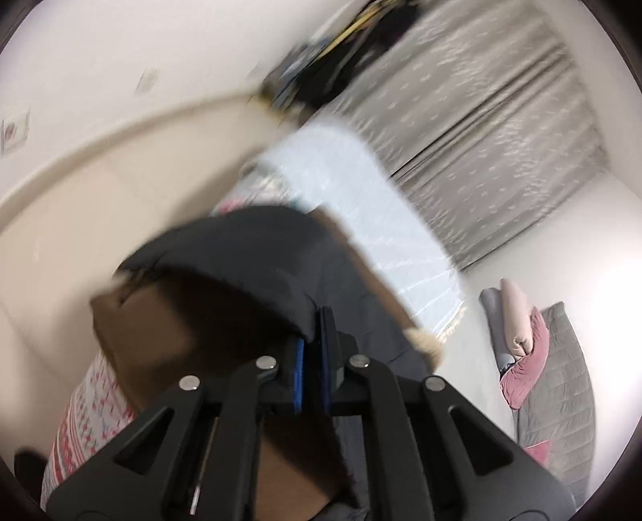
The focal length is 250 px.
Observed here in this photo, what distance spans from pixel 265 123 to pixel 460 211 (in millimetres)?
1869

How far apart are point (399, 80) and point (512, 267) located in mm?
2152

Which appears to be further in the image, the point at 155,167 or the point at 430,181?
the point at 430,181

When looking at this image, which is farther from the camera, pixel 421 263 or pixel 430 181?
pixel 430 181

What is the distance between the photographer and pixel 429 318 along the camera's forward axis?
0.791 metres

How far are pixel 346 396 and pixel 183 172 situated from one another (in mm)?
1080

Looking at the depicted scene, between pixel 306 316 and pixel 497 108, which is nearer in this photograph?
pixel 306 316

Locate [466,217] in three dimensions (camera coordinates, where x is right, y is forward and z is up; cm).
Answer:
(148.9, 204.4, 39.3)

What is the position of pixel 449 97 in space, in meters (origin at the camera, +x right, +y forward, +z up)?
(1.066, 1.421, 1.246)

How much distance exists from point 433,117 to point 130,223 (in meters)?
2.059

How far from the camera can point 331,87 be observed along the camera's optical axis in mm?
1548

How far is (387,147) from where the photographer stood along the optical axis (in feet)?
6.012

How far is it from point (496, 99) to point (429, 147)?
797 mm

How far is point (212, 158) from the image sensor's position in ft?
3.471

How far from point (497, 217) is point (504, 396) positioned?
168.5cm

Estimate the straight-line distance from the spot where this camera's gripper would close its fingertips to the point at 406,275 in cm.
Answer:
73.5

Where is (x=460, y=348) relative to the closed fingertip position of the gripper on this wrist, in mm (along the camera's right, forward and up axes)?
(637, 750, -354)

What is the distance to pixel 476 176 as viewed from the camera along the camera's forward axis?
69.60 inches

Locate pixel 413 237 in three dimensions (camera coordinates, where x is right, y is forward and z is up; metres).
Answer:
(0.412, 0.959, 0.083)

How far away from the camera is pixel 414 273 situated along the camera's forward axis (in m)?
0.855

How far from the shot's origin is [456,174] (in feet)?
5.947

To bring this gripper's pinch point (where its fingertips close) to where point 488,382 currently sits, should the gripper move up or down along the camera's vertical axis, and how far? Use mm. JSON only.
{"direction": "down", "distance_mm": 638}

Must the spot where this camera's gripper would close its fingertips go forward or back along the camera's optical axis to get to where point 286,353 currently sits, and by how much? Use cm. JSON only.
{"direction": "back", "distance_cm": 4.6}

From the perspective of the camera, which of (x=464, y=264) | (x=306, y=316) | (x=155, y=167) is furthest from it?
(x=464, y=264)

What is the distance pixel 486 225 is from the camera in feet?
6.695

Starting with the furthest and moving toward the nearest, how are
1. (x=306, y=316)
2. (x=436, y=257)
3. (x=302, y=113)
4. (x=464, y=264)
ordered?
(x=464, y=264) → (x=302, y=113) → (x=436, y=257) → (x=306, y=316)

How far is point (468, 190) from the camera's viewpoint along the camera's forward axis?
73.74 inches
